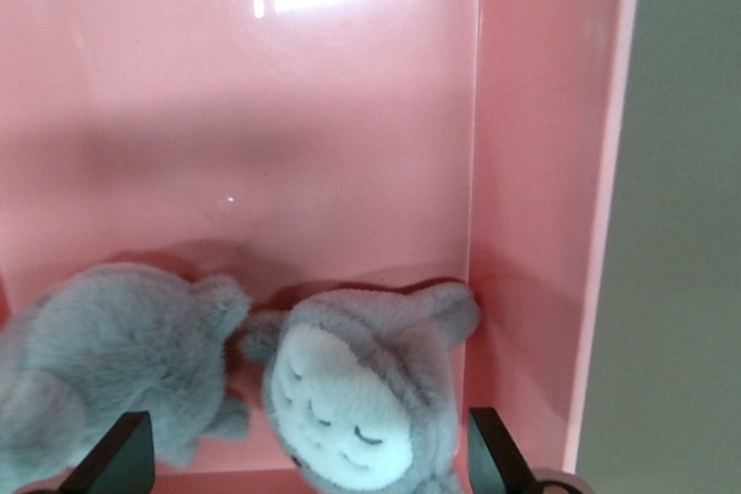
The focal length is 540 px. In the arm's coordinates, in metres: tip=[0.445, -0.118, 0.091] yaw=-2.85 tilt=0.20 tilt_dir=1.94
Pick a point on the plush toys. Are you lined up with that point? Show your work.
Plush toys: pixel (356, 402)
Going straight down, the gripper lands at: (314, 345)
Gap right in the image ~ 0.015 m
Gap up in the image ~ -0.015 m
Image right, in the arm's axes = (cos(yaw), sin(yaw)) = (cos(-2.85), sin(-2.85)) = (-0.958, -0.287)
Image up, in the arm's axes = (-sin(yaw), cos(yaw)) = (0.287, -0.958)
Move = gap right * image right + gap up * image up = 0.015 * (-0.958, -0.287) + (-0.015) * (0.287, -0.958) = (-0.019, 0.010) m
New position = tip + move = (0.445, -0.118) + (-0.019, 0.010) = (0.426, -0.108) m
Distance to move = sqrt((-0.019)**2 + 0.010**2) = 0.021 m
Lined up (within 0.02 m)? 0.021 >= 0.02, so no
